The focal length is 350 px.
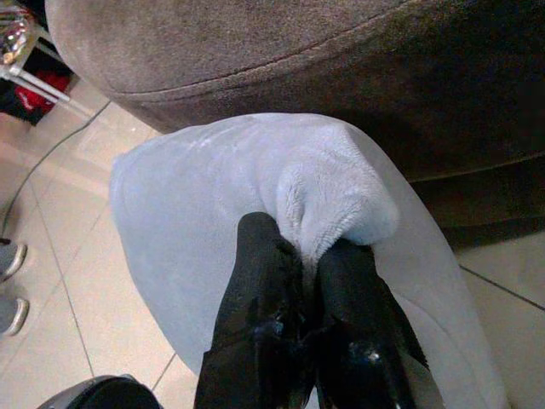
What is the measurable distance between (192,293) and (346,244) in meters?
0.093

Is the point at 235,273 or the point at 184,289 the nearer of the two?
the point at 235,273

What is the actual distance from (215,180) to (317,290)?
7.3cm

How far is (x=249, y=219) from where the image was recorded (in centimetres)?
9.0

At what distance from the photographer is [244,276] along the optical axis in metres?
0.070

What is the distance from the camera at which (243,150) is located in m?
0.128

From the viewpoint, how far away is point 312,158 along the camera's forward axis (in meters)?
0.083

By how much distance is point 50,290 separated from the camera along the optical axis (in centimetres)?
111.7

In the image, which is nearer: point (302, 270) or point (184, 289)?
point (302, 270)

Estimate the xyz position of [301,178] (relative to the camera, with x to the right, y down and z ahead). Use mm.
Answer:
(7, -5, 79)

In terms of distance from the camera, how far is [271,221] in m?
0.085

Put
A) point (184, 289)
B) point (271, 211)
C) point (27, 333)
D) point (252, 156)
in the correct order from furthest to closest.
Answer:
point (27, 333) → point (184, 289) → point (252, 156) → point (271, 211)

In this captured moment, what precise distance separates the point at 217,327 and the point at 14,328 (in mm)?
1457

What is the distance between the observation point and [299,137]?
0.336ft

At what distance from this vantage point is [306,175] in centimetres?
7.9

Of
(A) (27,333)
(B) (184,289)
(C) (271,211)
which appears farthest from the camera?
(A) (27,333)

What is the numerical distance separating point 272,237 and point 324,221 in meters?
0.013

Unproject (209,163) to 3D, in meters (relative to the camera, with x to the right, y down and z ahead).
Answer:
(-0.026, -0.015, 0.140)

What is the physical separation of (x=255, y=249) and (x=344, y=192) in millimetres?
23

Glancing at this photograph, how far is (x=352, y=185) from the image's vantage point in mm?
72

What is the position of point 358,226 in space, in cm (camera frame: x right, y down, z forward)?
(1.7, 0.5, 6.9)

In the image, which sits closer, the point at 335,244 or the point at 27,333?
the point at 335,244
